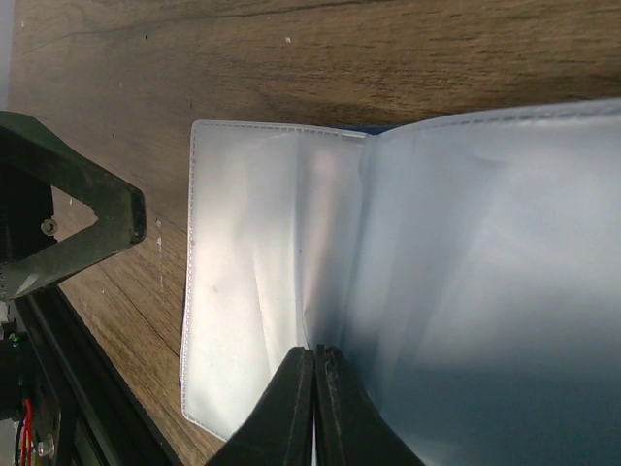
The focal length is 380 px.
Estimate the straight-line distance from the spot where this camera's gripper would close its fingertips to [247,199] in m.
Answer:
0.056

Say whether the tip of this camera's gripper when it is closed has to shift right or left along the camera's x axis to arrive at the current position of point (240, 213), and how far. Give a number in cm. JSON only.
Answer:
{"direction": "left", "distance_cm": 2.4}

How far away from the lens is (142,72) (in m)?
0.192

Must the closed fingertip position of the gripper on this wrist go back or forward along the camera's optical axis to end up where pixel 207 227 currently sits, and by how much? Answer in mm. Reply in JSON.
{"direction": "forward", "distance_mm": 39}

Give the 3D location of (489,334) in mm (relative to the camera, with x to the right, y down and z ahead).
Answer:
(36, 20, 74)

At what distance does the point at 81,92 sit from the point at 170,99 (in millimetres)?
132

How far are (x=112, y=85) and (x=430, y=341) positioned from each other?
0.226 m

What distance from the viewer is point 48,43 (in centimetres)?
32.1

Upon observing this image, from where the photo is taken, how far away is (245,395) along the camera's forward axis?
12.2 centimetres

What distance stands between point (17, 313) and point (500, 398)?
388 millimetres

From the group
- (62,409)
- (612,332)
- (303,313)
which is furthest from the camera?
(62,409)

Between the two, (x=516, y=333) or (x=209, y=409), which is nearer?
(x=516, y=333)

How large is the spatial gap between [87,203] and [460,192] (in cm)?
9.9

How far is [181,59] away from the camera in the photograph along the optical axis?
0.164m

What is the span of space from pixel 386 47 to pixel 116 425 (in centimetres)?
24.1

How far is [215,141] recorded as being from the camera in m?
0.132

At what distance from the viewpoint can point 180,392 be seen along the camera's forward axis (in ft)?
0.527

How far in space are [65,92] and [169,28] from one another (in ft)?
0.544

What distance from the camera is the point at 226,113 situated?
140 millimetres

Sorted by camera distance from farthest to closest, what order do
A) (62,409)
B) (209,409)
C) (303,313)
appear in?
(62,409), (209,409), (303,313)

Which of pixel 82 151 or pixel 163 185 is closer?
pixel 163 185

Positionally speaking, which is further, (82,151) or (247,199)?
(82,151)

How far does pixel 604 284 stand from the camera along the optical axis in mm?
62

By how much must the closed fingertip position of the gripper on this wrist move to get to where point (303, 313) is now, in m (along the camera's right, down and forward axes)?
(-0.003, -0.013, 0.008)

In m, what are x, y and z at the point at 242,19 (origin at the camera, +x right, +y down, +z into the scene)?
(-0.024, -0.076, 0.135)

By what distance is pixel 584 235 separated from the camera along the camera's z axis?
0.207 feet

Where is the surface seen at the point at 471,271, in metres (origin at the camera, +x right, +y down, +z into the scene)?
(0.033, 0.008, 0.076)
